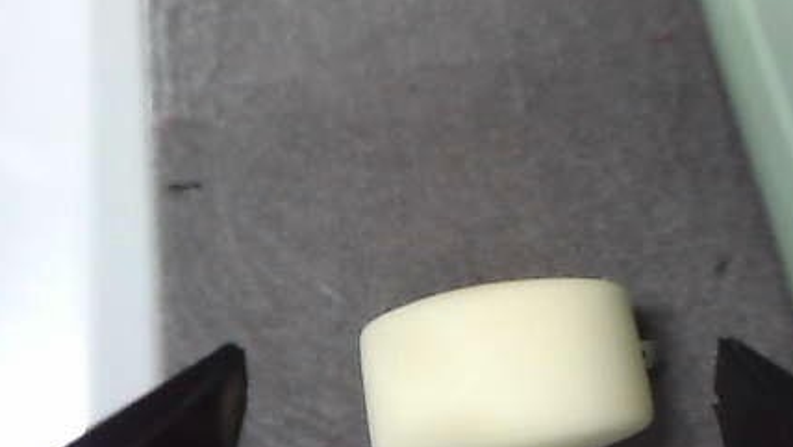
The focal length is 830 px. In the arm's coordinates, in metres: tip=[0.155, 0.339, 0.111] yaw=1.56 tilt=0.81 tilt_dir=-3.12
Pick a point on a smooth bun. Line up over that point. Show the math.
Smooth bun: at (506, 377)
Where the gripper would land: (490, 417)
Offset right in the image ≈ 0.003 m
Offset up in the image ≈ 0.007 m
Image right, in the arm's axes = (cos(yaw), sin(yaw)) = (cos(1.56), sin(1.56)) = (0.011, 1.000)
Image up, in the arm's axes = (-sin(yaw), cos(yaw)) = (-1.000, 0.011)
Move = offset right × image right + offset up × image up = 0.003 × (0.011, 1.000) + 0.007 × (-1.000, 0.011) = (-0.007, 0.003) m
New position = tip + move = (0.155, 0.339) + (-0.007, 0.003) = (0.148, 0.342) m
Distance to move = √((-0.007)² + 0.003²) = 0.008 m
Already lined up (within 0.02 m)? 0.008 < 0.02, so yes
